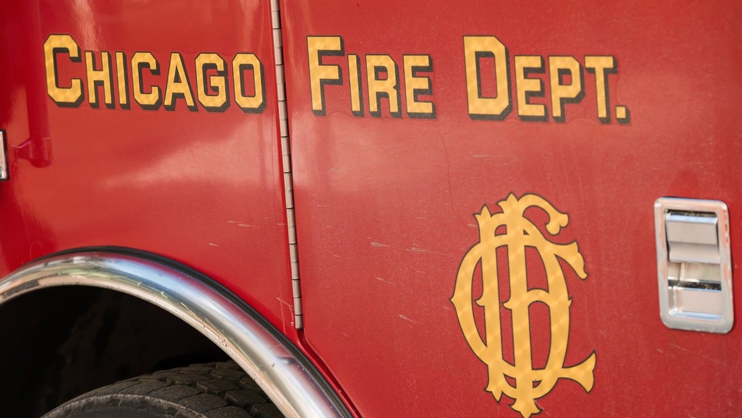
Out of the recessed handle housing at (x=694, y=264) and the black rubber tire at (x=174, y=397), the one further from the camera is the black rubber tire.
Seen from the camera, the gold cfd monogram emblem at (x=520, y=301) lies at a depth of 1.46 m.
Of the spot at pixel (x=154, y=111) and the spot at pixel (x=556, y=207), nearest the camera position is the spot at pixel (x=556, y=207).
